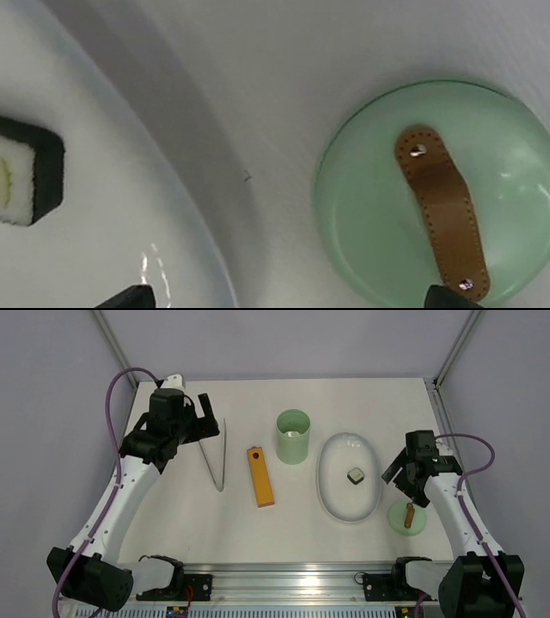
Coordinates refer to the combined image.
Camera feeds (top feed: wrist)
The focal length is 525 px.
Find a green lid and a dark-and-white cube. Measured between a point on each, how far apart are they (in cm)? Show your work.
Green lid: at (443, 193), depth ≈ 19.5 cm
Dark-and-white cube: at (6, 170), depth ≈ 21.9 cm
Offset across the image ≈ 17.7 cm
Depth offset = 21.9 − 19.5 = 2.4 cm
Total distance = √(offset across the image² + depth offset²) = √(17.7² + 2.4²) = 17.9 cm
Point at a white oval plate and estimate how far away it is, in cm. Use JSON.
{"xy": [211, 306], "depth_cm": 24.7}
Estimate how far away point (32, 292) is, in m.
0.27
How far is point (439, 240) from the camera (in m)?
0.20
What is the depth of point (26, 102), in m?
0.23
